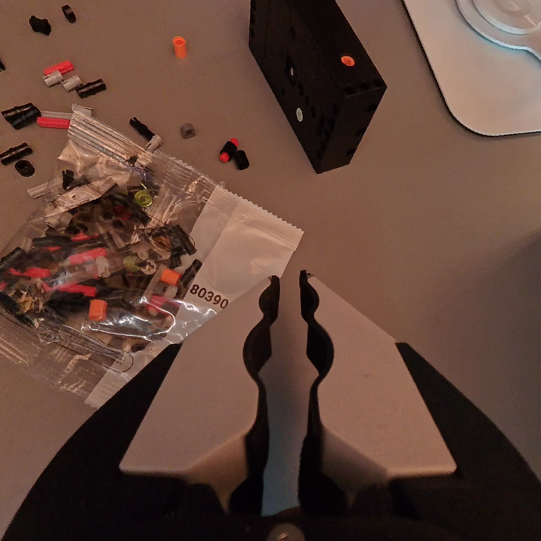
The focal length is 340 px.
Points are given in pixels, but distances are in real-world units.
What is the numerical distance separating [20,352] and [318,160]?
18.5cm

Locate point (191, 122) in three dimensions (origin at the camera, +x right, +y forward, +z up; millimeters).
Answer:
(-47, 222, 87)

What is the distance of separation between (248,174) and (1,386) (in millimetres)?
164

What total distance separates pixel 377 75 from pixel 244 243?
0.105 m

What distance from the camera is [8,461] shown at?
0.143m

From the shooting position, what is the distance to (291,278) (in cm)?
19.1

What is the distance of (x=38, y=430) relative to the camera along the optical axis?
0.490ft

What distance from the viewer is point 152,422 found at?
0.070 m

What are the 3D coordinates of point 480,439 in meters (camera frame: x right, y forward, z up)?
(0.043, 0.063, -0.035)

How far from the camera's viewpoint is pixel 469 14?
28.0 cm

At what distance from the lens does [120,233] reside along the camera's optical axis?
177 mm

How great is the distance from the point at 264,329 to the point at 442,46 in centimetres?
28.3

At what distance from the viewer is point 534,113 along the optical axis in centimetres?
25.8

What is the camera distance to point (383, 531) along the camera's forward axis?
4.5cm

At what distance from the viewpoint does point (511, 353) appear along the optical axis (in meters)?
0.188

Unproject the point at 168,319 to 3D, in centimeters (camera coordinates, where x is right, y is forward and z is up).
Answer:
(-4.8, 16.5, -2.5)
